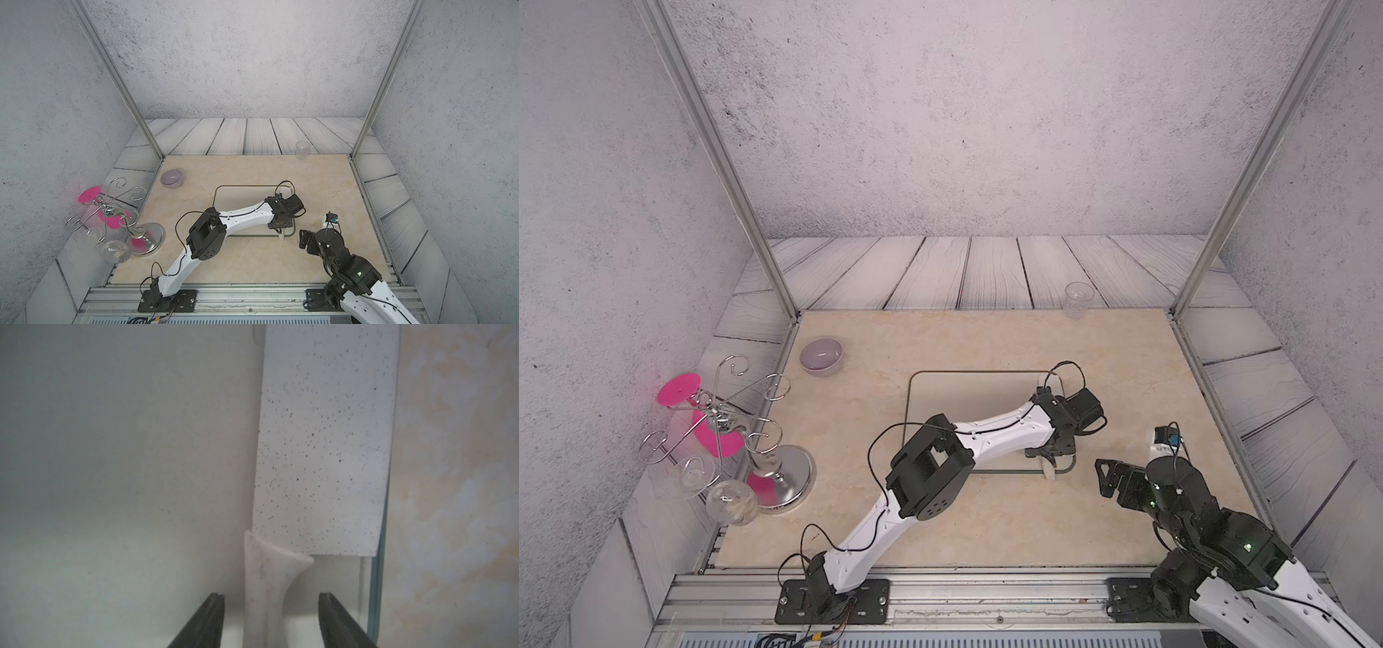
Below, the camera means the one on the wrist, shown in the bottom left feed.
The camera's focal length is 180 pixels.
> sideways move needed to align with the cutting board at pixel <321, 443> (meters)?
Around 0.030 m right.
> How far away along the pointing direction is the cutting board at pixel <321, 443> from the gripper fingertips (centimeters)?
2.8 cm forward.
